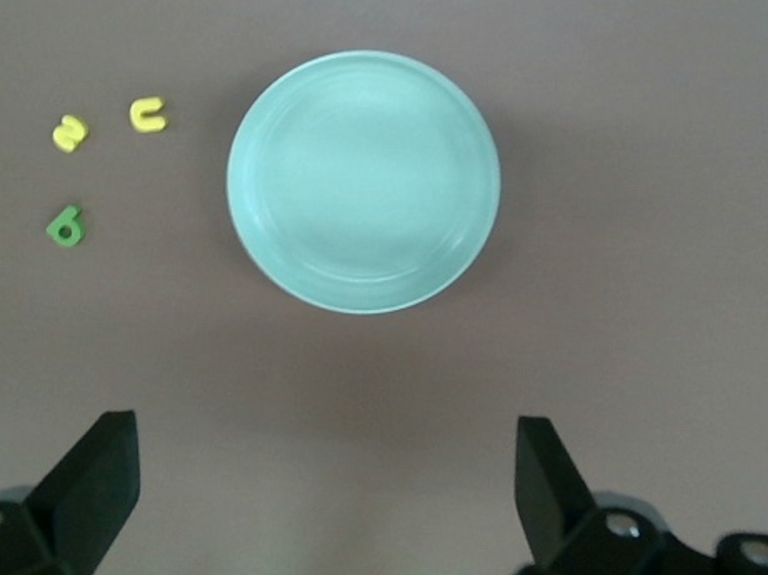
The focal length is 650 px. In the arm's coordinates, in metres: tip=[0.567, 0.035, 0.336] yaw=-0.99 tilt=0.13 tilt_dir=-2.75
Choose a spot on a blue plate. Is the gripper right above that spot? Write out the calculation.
Blue plate: at (365, 174)
Spot straight below the gripper: (367, 168)
Offset right in the picture ≈ -0.001 m
Offset up in the picture ≈ -0.005 m
Picture right, in the arm's axes = (cos(yaw), sin(yaw)) = (cos(-0.99), sin(-0.99)) = (0.549, -0.836)
Picture up, in the arm's axes = (-sin(yaw), cos(yaw)) = (0.836, 0.549)
Move = offset right · picture right + offset up · picture up = -0.001 · (0.549, -0.836) + (-0.005) · (0.836, 0.549) = (-0.005, -0.002) m
New position = tip + move = (0.567, 0.035) + (-0.005, -0.002) = (0.562, 0.033) m
Length of the move = √((-0.005)² + (-0.002)²) = 0.005 m
Lined up (within 0.02 m)? 0.005 < 0.02, so yes
